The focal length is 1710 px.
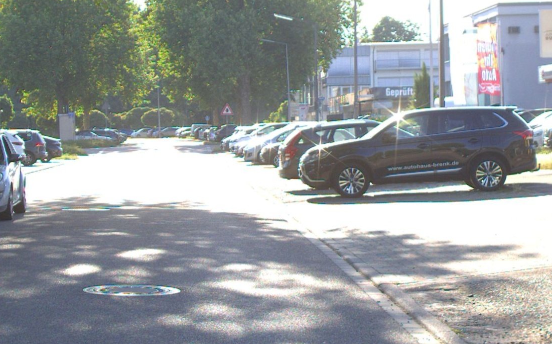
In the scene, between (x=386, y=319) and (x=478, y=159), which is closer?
(x=386, y=319)

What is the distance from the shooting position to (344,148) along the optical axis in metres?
33.5

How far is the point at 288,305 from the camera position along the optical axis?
14.3 metres

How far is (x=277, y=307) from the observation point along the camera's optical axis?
14.2 m

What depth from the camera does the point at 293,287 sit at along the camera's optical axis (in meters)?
15.8

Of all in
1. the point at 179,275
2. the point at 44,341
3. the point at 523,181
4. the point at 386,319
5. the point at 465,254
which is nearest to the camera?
the point at 44,341

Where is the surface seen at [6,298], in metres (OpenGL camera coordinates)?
(-2.31, -1.08, -14.60)

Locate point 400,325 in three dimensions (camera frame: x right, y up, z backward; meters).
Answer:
(0.95, -1.17, -13.07)

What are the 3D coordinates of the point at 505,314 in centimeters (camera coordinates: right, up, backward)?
(181, -112, -1356)

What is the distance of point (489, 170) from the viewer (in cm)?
3335

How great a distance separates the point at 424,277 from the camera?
54.0ft

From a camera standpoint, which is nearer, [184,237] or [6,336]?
[6,336]

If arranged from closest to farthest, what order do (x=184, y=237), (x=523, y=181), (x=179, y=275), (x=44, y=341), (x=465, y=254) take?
(x=44, y=341), (x=179, y=275), (x=465, y=254), (x=184, y=237), (x=523, y=181)

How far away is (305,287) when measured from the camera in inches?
622

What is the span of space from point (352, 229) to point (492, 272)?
7.06 m

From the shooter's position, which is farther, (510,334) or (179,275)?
(179,275)

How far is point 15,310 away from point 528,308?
4097 mm

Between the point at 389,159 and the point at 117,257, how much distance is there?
15.1m

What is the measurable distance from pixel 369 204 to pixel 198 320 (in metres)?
16.8

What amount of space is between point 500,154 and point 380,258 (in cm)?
1495

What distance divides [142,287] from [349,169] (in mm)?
18088

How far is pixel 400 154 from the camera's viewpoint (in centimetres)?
3340

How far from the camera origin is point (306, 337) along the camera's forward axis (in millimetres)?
12416
